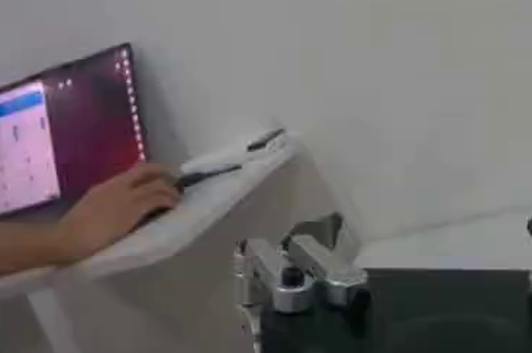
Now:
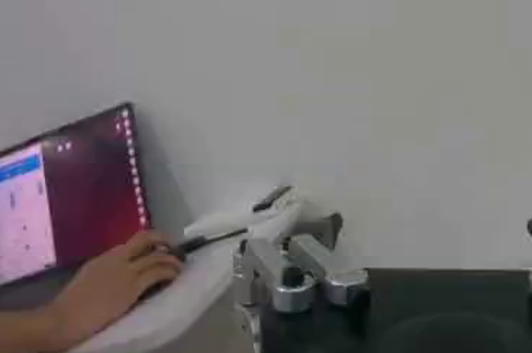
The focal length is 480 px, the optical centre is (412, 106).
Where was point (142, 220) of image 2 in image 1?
[141, 155]
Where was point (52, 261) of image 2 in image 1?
[56, 192]
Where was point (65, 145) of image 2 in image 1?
[66, 82]
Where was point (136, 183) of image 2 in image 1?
[136, 119]
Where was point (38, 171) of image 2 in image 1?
[40, 106]
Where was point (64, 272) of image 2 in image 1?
[68, 200]
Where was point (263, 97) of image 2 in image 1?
[258, 42]
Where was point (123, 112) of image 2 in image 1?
[123, 52]
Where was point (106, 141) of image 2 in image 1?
[106, 79]
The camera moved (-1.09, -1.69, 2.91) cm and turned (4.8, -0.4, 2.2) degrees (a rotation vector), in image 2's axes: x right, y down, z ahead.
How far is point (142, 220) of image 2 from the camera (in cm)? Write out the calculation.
In image 1: (141, 155)
Lens distortion: small
Without the rotation = (141, 155) rotated by (-4.8, 0.4, -2.2) degrees = (145, 206)
Parallax in y = 206 - 220 = -14 px
Pixels from centre = 206 - 106 = 100 px
Depth = (focal length × move down - pixels from centre × move ahead) / parallax = (480 × (-1.69) - 100 × 2.91) / (-14) = (-811.2 - 291) / (-14) = -1102.2 / (-14) = 78.7 cm
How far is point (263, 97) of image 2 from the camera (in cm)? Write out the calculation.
In image 1: (258, 42)
Lens distortion: small
Without the rotation = (258, 42) rotated by (-4.8, 0.4, -2.2) degrees = (261, 88)
Parallax in y = 88 - 97 = -9 px, too small to triangulate
Estimated depth ≈ 77.2 cm
